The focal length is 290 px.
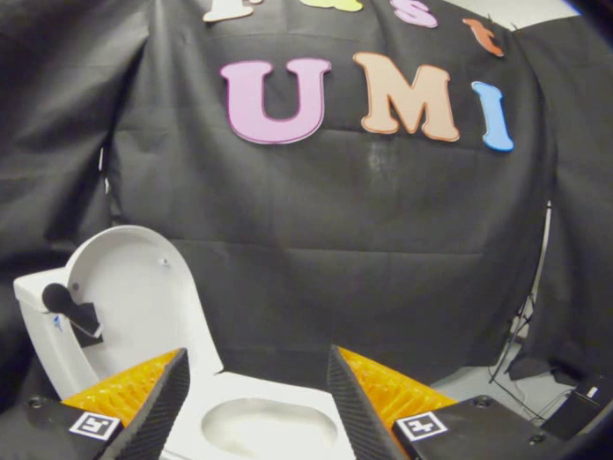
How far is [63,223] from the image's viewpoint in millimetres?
507

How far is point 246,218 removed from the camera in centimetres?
76.5

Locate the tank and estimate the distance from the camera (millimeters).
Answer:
(37,301), 259 millimeters

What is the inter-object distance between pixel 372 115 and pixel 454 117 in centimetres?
29.2

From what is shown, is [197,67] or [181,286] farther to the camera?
[197,67]

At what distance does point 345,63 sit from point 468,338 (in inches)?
44.10

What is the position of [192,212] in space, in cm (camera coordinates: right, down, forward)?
(-31.5, -5.7, 75.7)

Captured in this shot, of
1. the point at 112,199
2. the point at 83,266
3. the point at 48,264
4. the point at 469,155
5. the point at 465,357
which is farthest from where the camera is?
the point at 465,357

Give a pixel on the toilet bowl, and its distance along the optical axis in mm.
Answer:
(270,434), 445 mm

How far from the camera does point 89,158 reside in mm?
580

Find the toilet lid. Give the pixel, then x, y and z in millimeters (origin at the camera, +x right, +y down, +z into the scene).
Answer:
[138, 301], at (-298, 147, 440)

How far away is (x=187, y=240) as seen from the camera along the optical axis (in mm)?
763

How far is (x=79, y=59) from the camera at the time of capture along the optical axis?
45.8 cm

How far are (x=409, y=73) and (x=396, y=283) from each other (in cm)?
72.7

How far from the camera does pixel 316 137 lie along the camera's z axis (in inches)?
29.17

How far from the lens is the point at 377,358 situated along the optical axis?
831 millimetres

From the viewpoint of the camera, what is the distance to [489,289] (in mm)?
845

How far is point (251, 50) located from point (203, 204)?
1.834 feet

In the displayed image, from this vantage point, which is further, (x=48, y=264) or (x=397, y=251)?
(x=397, y=251)

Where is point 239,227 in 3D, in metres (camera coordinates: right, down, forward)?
(-0.182, -0.008, 0.767)
